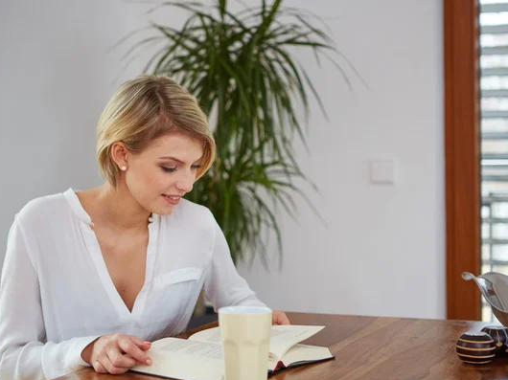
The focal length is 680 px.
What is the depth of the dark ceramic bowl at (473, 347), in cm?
119.3
